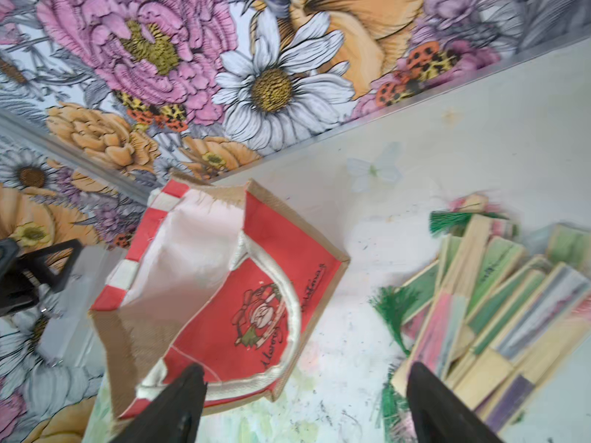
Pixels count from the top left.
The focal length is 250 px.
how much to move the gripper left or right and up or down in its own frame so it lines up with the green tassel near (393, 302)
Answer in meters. Shift 0.123m to the right and 0.156m down.
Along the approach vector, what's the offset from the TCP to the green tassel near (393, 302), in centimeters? 21.1cm more.
